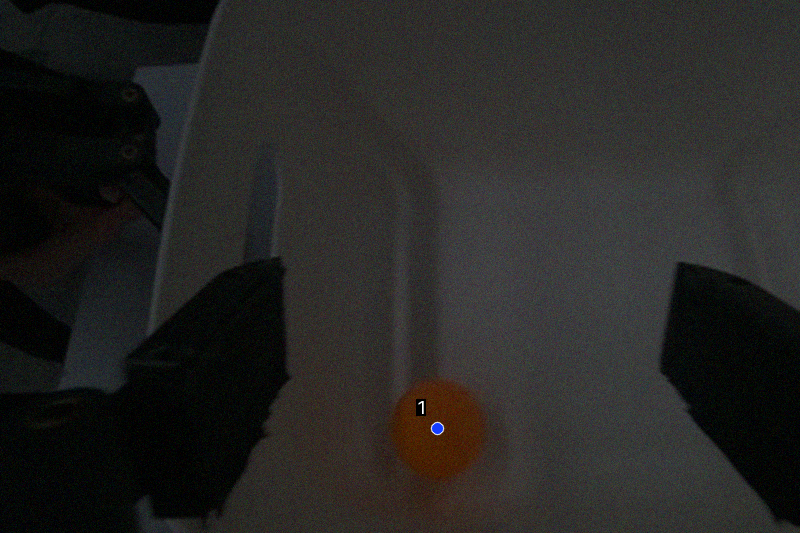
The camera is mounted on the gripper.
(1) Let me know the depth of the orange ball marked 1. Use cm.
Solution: 21.4 cm
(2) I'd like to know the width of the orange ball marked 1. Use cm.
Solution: 4.0 cm
